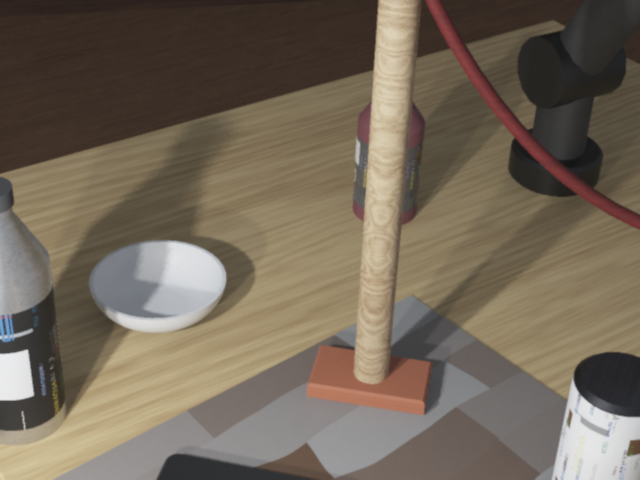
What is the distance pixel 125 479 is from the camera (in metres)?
0.88

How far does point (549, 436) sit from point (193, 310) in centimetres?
32.7

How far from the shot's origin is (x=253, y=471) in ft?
2.88

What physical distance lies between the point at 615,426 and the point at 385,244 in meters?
0.21

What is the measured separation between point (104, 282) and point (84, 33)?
6.745 ft

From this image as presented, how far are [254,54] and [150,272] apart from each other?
1905 millimetres

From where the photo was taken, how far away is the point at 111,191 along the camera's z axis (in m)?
1.21

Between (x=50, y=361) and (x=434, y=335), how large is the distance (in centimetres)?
33.6

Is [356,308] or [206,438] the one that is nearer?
[206,438]

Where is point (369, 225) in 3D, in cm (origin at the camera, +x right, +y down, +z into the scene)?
(3.7, -1.1, 87.5)

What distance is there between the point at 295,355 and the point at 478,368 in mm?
155

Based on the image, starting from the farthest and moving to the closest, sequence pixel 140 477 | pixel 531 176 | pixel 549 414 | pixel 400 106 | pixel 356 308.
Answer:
pixel 531 176
pixel 356 308
pixel 549 414
pixel 140 477
pixel 400 106

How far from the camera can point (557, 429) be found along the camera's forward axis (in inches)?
37.03

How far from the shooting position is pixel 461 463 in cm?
90.5

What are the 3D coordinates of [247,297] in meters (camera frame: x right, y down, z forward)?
(-0.066, 0.052, 1.072)

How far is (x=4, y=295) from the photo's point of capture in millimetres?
828

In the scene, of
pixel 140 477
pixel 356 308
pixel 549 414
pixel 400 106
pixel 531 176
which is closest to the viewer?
pixel 400 106

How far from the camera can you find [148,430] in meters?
0.92

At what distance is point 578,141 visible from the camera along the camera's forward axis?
4.007ft

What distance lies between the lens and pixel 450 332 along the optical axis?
1.04 metres

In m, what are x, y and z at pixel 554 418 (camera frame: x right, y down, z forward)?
(0.188, 0.143, 0.951)

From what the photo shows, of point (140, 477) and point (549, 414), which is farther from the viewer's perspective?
point (549, 414)
